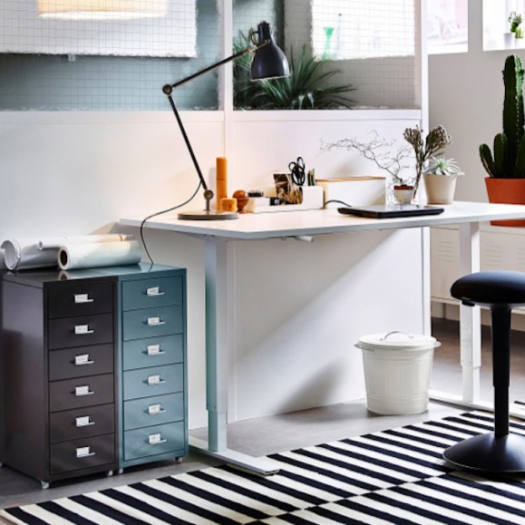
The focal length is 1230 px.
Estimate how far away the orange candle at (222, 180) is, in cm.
495.7
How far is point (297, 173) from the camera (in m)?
5.266
